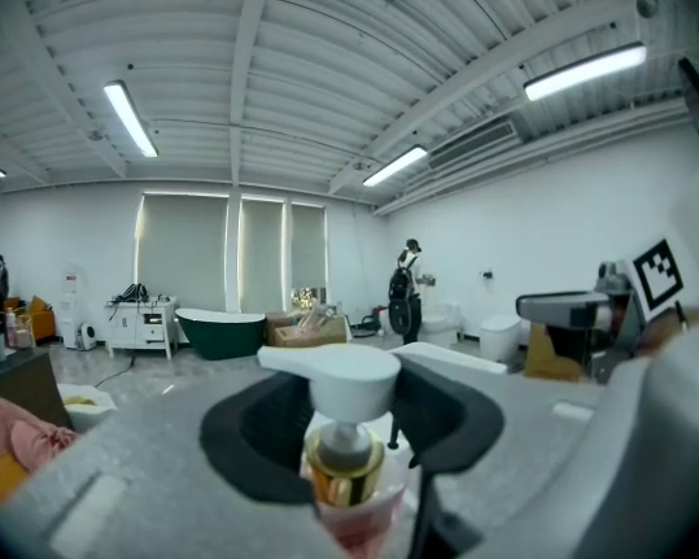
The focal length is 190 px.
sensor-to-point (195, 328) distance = 2.29 m
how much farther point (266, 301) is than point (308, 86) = 1.96 m
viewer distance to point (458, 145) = 2.34 m
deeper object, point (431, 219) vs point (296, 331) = point (431, 219)
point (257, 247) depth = 3.33 m
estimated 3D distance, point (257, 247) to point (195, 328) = 1.73 m
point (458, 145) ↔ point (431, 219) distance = 1.64 m
